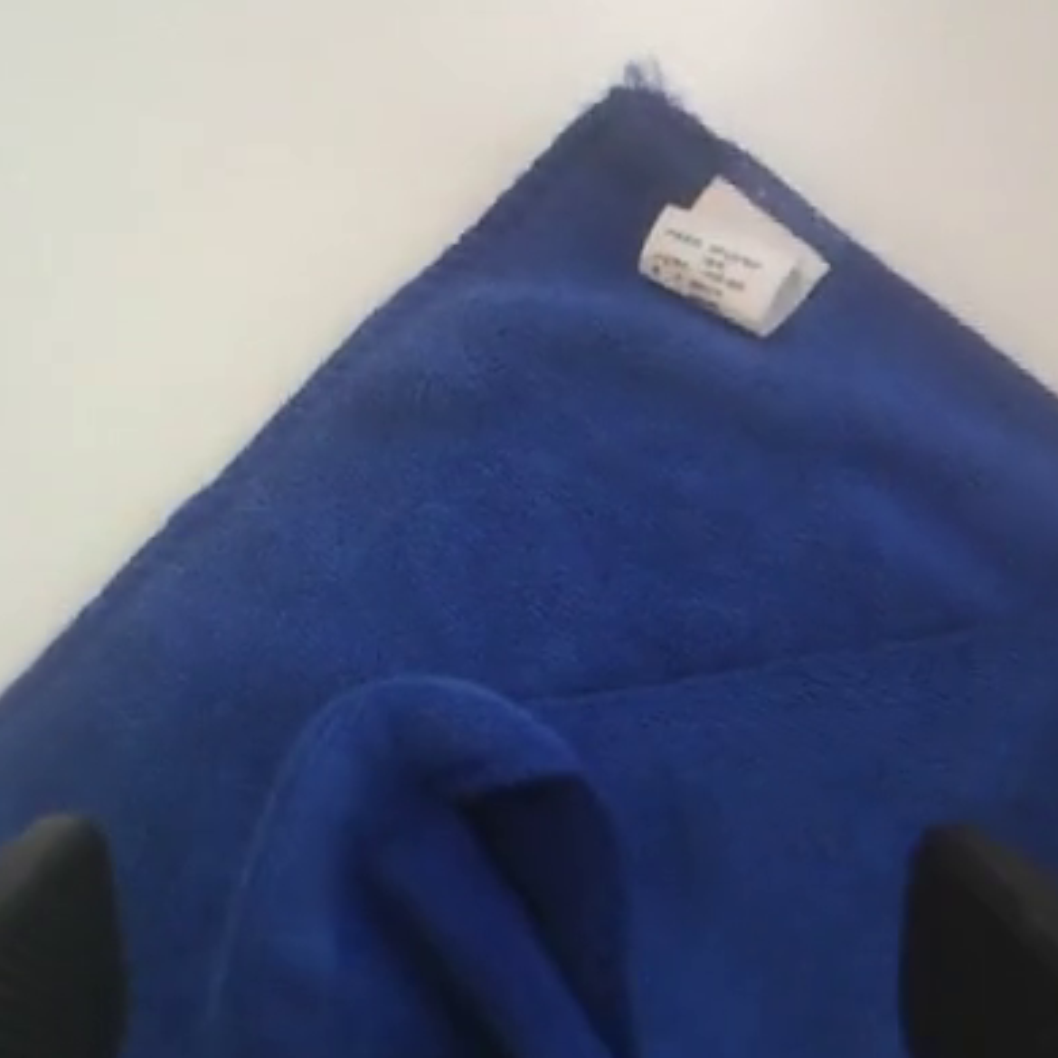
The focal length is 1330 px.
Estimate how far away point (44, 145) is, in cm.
26.8
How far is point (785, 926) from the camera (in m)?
0.198
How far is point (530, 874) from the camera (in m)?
0.193
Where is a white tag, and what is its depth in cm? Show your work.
Location: (733, 256)
Edge pixels: (662, 210), (792, 307)
Apparent size = sqrt((792 - 662)^2 + (307 - 210)^2) = 162 px
Real size ≈ 3.0 cm
Depth = focal length * real size / apparent size = 1330 * 3.0 / 162 = 24.6 cm
